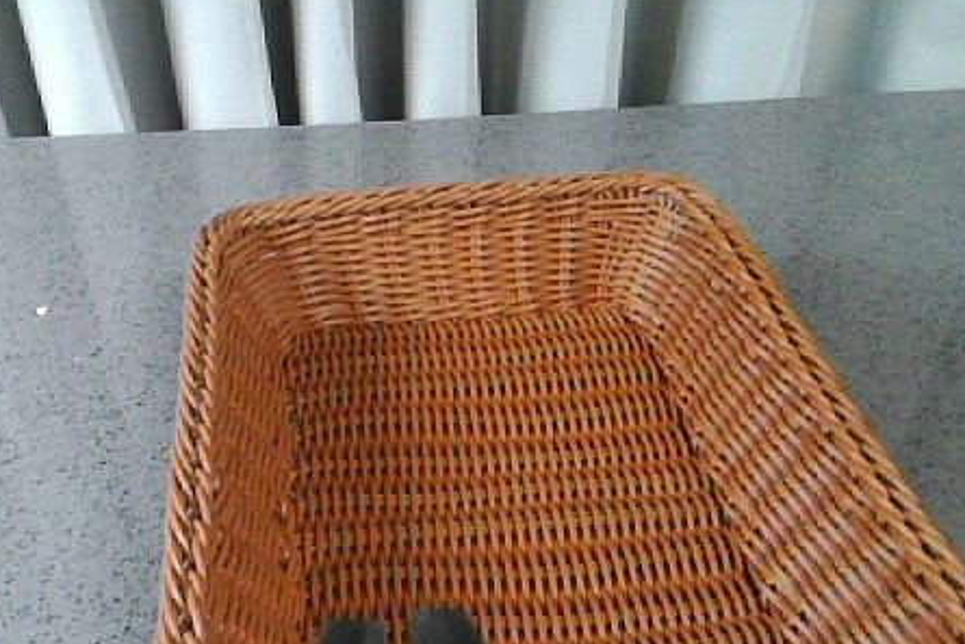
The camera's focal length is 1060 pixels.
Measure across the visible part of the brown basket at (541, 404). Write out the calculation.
True size: about 23.9 cm
Edges: (163, 582), (915, 501)
Apparent size = sqrt((915 - 163)^2 + (582 - 501)^2) = 756 px
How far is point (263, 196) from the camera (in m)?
0.625
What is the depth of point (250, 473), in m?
0.393
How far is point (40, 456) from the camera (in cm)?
45.9
